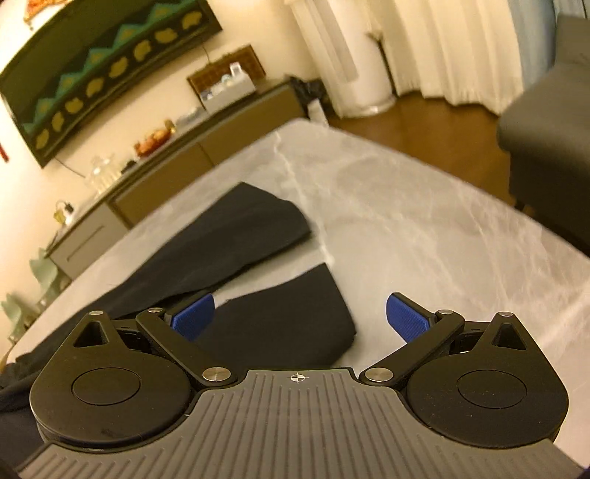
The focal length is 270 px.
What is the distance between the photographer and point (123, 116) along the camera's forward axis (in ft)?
3.899

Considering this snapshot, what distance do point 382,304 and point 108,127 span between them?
163.1 cm

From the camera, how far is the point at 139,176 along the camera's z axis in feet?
3.679

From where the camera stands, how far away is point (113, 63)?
0.973 meters

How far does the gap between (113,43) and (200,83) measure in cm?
58.9

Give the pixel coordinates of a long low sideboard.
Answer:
(177,166)

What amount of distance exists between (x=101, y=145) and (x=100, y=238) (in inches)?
21.10

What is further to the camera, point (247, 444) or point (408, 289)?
point (408, 289)

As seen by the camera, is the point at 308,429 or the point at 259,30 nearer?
the point at 308,429

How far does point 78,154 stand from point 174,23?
2.963 feet

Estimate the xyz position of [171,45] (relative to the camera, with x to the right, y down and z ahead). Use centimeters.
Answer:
(-68.9, -101.4, 108.0)

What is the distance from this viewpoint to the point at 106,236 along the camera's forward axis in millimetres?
1159

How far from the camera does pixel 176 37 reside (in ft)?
3.490

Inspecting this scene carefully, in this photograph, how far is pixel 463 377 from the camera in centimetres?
5.2

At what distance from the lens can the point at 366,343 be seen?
0.202m

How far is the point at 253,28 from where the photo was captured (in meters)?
1.252

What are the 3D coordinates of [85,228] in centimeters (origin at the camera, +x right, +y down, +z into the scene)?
(-110.0, -3.9, 108.3)

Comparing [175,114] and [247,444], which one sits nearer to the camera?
[247,444]
